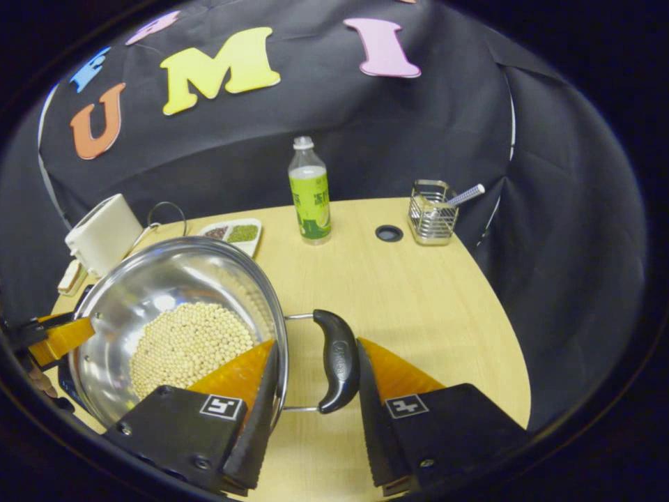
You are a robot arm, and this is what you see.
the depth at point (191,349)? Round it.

I'd estimate 18 centimetres.

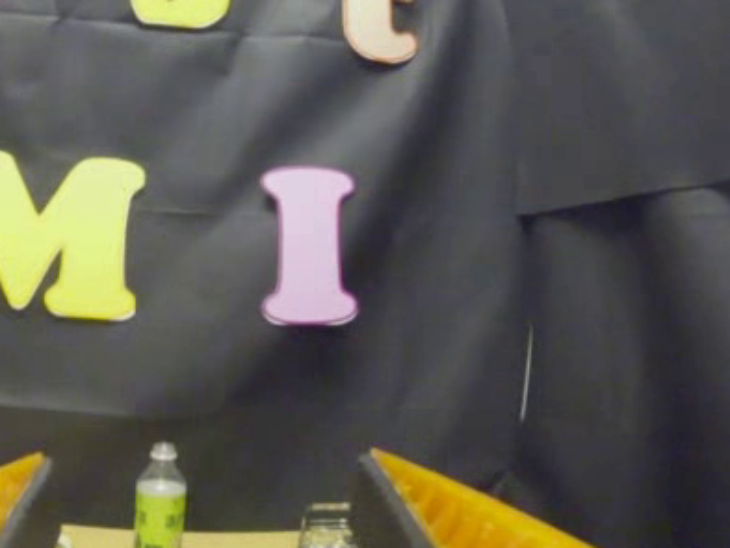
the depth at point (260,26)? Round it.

I'd estimate 106 centimetres.

